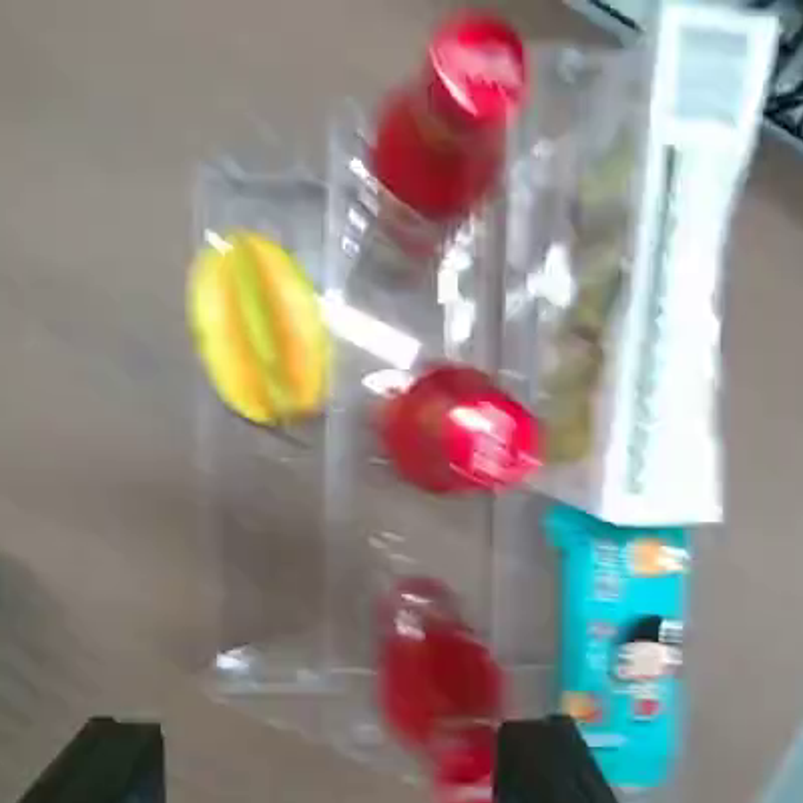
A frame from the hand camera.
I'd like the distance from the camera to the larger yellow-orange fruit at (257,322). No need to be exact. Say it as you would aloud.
Forty centimetres
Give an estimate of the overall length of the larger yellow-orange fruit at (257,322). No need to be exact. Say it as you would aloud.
Ten centimetres
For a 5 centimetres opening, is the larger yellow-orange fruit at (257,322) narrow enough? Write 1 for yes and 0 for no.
0
